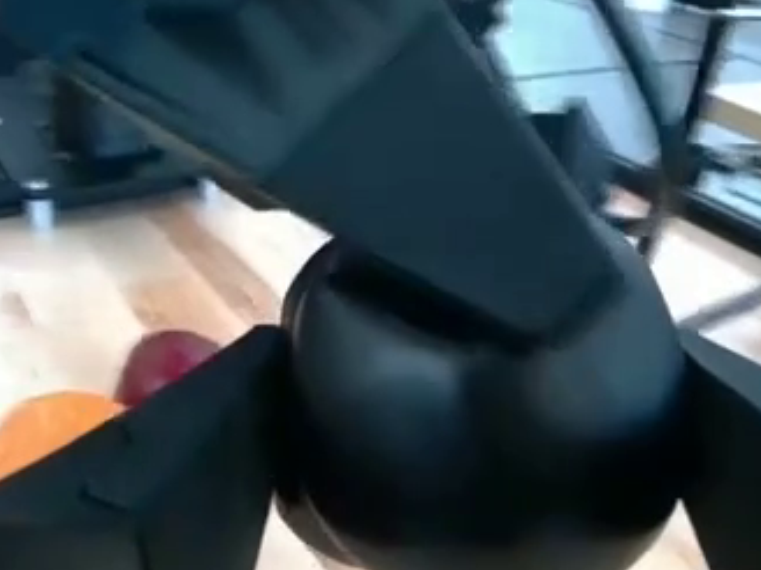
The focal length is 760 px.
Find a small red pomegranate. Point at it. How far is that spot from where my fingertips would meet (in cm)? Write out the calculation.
Where the fingertips would meet: at (474, 362), depth ≈ 10.9 cm
Small red pomegranate: at (165, 355), depth ≈ 28.2 cm
Ahead = object depth - fingertip depth = 28.2 - 10.9 = 17.3 cm
Right of the fingertips ≈ -9.9 cm
Down from the fingertips ≈ 2.7 cm
Straight-line distance = √(ahead² + right² + down²) = √(17.3² + (-9.9)² + 2.7²) = 20.1 cm
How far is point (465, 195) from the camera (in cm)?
7.4
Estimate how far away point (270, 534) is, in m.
0.266
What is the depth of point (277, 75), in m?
0.079
